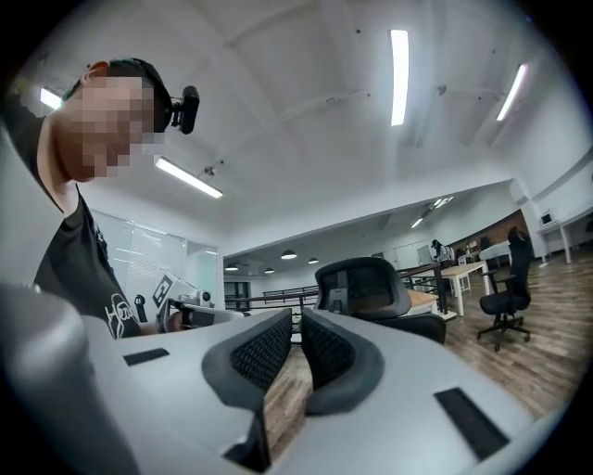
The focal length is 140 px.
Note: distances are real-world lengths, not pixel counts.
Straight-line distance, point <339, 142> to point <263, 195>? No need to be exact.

approximately 233 centimetres

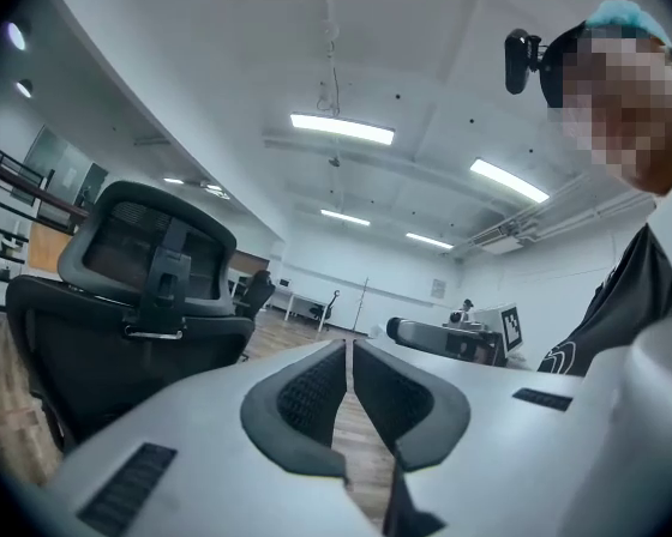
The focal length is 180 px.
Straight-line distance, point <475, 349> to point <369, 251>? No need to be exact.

approximately 535 centimetres

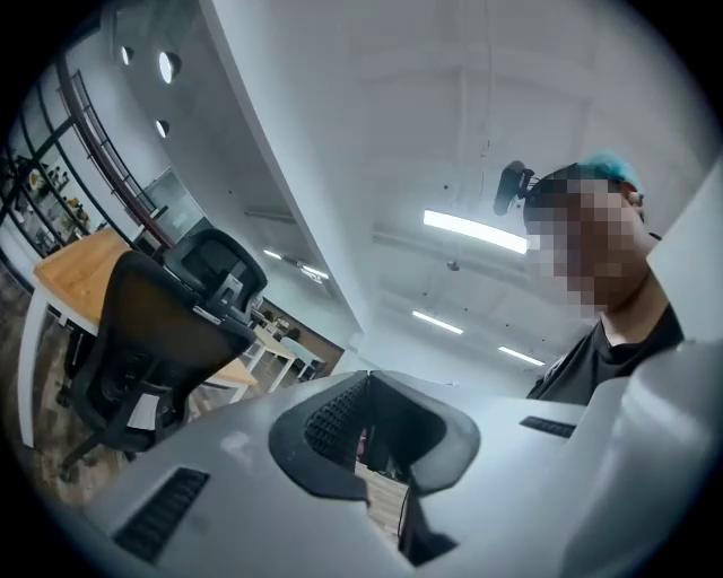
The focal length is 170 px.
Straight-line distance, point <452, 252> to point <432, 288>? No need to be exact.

approximately 120 centimetres

